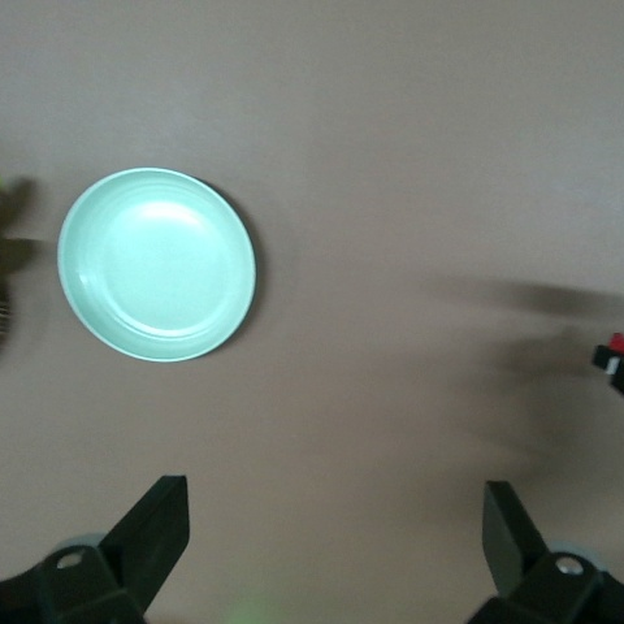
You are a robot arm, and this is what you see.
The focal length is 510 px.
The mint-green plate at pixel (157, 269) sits 53 centimetres from the camera.
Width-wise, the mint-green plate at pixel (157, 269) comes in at 20 centimetres.
